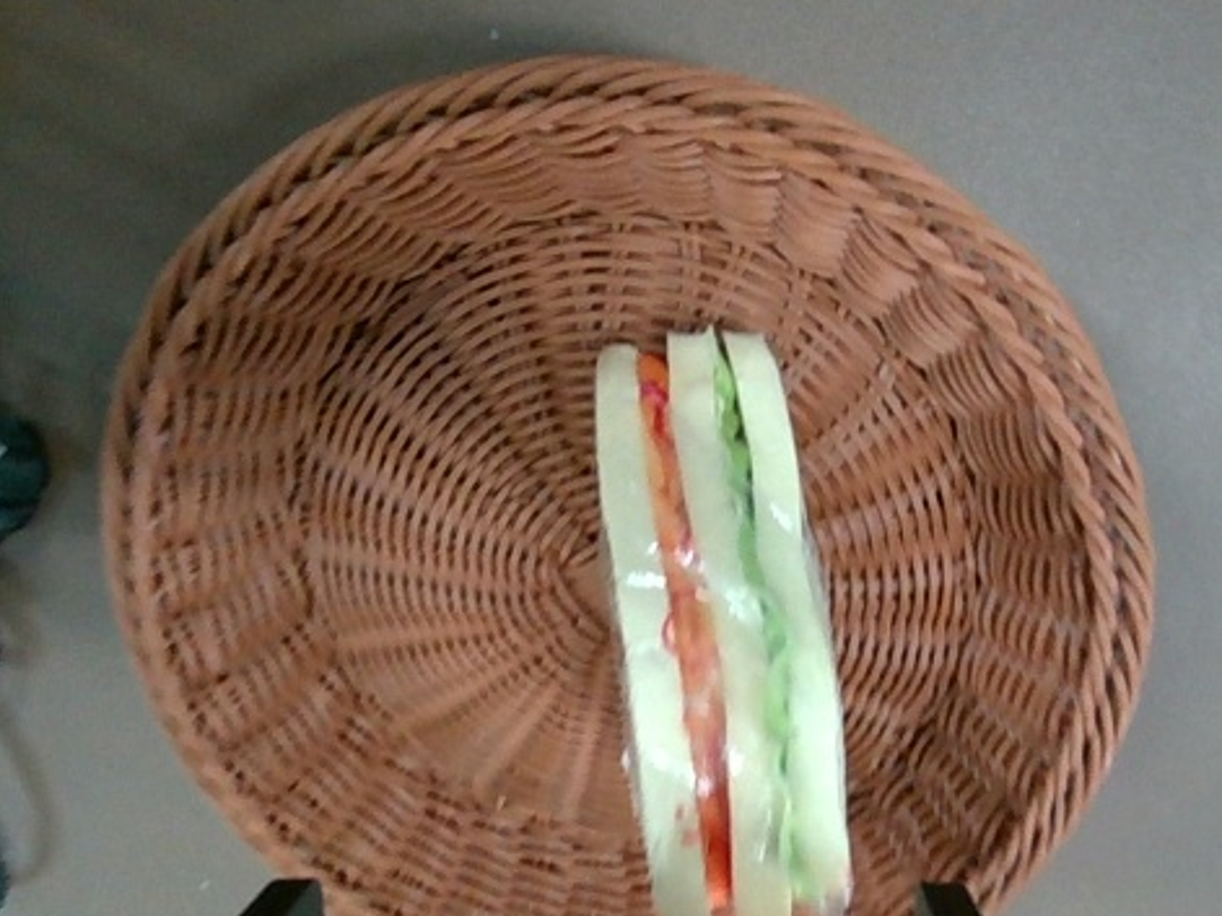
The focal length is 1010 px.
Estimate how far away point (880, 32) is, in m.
0.264
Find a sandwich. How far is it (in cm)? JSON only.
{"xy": [717, 642], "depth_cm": 23.7}
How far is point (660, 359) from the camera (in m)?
0.268
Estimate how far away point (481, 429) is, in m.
0.302
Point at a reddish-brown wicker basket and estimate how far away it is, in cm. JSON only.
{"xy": [333, 483], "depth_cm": 31.6}
